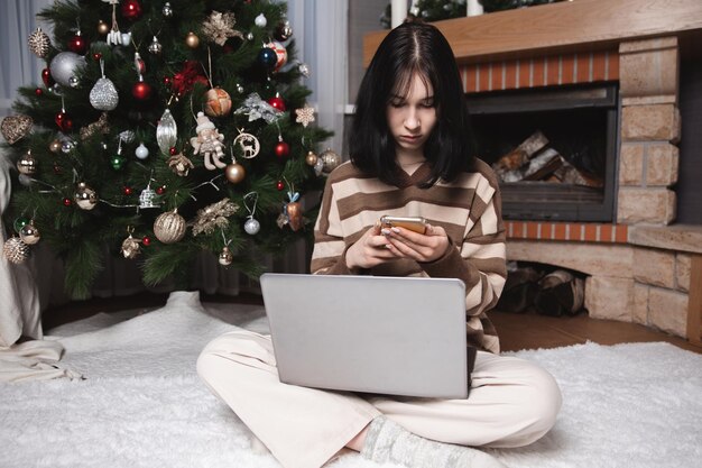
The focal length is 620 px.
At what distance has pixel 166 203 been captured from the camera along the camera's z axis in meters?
1.56

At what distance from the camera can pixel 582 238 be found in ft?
6.82

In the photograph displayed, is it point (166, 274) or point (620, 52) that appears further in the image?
point (620, 52)

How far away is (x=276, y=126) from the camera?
1.67m

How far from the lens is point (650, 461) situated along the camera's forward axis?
975 millimetres

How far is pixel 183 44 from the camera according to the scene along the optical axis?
1.64 meters

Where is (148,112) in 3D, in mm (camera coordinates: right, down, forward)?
(-568, -340, 1743)

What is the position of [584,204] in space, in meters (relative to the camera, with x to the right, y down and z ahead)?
(0.79, -0.10, 2.11)

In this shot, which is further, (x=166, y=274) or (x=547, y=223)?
(x=547, y=223)

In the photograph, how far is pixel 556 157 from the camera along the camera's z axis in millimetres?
2273

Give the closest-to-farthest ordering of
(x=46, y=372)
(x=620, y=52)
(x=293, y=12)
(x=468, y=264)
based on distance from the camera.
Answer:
(x=468, y=264) → (x=46, y=372) → (x=620, y=52) → (x=293, y=12)

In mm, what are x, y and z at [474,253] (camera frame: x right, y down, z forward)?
(228, 35, 1145)

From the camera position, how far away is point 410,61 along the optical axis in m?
1.08

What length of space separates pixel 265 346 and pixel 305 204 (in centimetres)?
144

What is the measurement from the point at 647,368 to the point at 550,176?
101 centimetres

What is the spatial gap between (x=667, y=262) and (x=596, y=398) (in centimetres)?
82

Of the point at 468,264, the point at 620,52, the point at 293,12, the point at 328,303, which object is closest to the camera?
the point at 328,303

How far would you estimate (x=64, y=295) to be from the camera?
90.0 inches

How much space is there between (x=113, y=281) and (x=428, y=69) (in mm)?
1768

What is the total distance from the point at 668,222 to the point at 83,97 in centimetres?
179

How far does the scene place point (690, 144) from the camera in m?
2.21

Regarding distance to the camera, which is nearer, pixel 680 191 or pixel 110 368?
pixel 110 368

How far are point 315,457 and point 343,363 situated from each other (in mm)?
161
